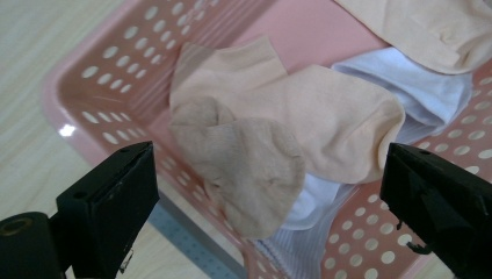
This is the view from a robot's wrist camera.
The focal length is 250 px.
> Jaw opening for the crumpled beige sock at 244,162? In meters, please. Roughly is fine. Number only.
0.08
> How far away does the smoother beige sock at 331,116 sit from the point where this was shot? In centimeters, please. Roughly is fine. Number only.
19
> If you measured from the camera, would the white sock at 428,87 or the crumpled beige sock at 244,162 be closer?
crumpled beige sock
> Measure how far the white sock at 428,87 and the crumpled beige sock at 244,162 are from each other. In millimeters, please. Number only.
157
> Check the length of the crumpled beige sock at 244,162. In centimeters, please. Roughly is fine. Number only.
11
